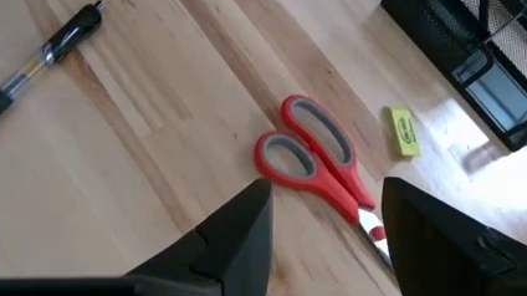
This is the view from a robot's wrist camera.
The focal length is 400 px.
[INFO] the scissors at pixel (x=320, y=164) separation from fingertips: 18.0cm
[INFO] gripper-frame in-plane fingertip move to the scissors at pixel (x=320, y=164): right by 0.6cm / down by 7.2cm
